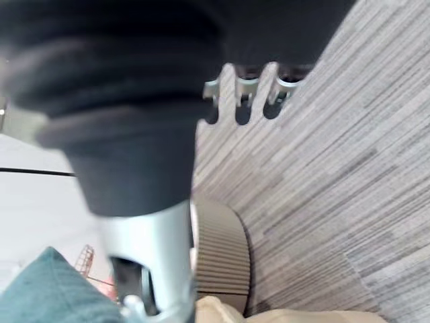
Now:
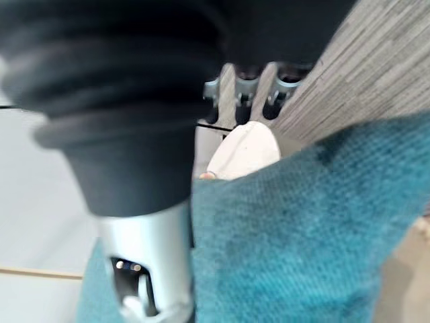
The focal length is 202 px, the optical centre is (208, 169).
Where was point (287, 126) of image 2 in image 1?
[216, 186]
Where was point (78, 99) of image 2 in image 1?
on the gripper
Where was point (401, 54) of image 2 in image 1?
[293, 140]
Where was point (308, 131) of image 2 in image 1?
[232, 193]
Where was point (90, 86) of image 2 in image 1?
on the gripper
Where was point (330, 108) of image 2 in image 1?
[247, 175]
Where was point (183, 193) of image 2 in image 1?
on the gripper
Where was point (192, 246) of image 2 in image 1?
on the gripper
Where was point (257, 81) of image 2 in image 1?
on the gripper
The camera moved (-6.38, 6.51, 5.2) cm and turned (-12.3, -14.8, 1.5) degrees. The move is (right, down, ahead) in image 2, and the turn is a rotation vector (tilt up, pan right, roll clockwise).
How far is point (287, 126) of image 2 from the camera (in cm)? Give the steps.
In image 1: (216, 186)
Lens distortion: small
With the camera's turn undone = (216, 186) rotated by (12.3, 14.8, -1.5) degrees = (270, 141)
Shift in x = 270 - 287 = -17 px
Pixels from centre = 270 - 208 = 62 px
Depth = (focal length * move right - pixels from centre * move ahead) / shift = (202 * (-6.38) - 62 * 5.2) / (-17) = (-1288.76 - 322.4) / (-17) = -1611.16 / (-17) = 94.8 cm
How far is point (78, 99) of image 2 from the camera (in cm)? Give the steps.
In image 1: it moves with the camera, so can't triangulate
Depth ~ 4.8 cm
